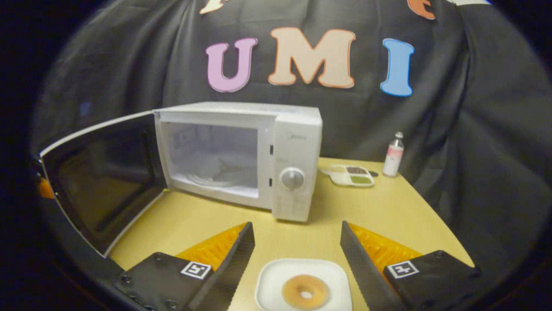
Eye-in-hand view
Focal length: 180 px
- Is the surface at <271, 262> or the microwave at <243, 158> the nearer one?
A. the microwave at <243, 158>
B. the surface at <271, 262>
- B
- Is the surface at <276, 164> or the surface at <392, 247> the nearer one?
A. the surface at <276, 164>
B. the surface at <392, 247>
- B
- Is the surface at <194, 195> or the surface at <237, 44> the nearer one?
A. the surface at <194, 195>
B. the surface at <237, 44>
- A
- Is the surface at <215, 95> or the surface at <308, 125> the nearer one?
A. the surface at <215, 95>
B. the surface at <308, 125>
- B
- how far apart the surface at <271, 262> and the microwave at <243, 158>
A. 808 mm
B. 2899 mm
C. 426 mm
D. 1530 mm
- C
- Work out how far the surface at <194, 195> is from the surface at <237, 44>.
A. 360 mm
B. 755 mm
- B
